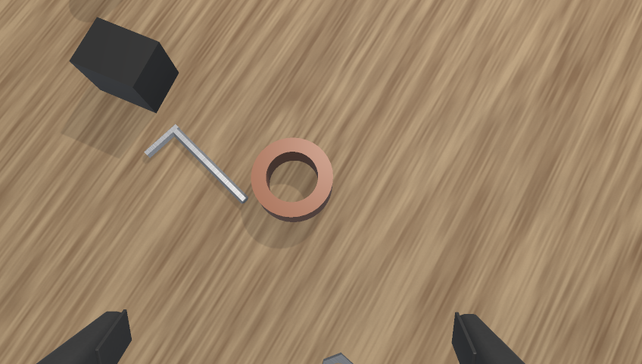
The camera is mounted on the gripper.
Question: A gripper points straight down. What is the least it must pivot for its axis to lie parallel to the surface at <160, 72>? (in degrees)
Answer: 0

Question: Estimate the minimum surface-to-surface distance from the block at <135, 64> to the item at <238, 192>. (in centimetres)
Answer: 1.7

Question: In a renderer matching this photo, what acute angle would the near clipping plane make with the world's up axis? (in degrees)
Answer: 76

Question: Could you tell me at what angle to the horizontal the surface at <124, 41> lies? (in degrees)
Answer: 0

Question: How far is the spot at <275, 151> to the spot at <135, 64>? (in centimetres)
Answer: 9.9

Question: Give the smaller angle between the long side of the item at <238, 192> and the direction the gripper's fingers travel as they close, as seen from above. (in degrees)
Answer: 44

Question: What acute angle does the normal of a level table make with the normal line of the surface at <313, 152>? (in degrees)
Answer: 0

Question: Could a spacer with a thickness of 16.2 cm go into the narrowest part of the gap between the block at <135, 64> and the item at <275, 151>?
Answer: no

